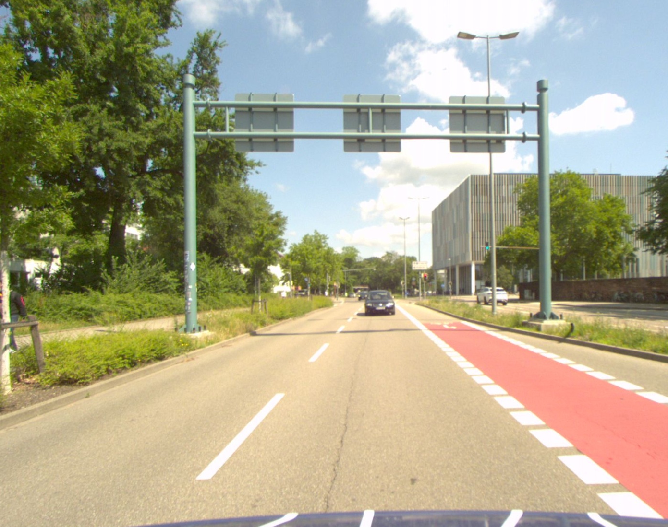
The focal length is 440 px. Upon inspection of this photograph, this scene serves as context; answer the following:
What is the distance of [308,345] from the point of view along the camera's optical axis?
43.3ft

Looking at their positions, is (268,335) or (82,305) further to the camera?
(82,305)

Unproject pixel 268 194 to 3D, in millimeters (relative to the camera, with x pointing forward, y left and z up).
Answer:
(58336, 8241, 8686)

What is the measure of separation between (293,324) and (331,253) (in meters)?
59.3

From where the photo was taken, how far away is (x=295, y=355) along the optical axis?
11.1m

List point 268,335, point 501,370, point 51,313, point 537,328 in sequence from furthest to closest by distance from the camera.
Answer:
1. point 51,313
2. point 268,335
3. point 537,328
4. point 501,370

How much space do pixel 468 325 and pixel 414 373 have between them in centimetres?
959

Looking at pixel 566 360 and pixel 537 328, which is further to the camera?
pixel 537 328

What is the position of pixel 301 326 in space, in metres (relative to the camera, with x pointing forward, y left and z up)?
(19.77, 1.41, -2.90)

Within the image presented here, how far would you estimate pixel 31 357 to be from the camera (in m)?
6.91

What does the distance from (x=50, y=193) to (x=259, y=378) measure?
462 centimetres

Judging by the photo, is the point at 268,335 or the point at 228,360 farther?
the point at 268,335

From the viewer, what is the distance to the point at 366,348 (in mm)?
11855

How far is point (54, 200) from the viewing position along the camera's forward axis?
736 centimetres

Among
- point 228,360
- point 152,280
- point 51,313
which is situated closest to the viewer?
point 228,360

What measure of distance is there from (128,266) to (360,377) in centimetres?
2052

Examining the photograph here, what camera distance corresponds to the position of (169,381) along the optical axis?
8613 mm

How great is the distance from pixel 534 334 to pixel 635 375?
5021 mm

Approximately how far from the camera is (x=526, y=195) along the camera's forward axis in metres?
56.6

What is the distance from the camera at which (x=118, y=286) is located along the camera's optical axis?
21113mm

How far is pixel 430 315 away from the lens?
2329 centimetres

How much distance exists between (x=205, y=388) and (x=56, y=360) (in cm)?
254

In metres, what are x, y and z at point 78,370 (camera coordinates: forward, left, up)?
(7.41, 4.15, -1.77)
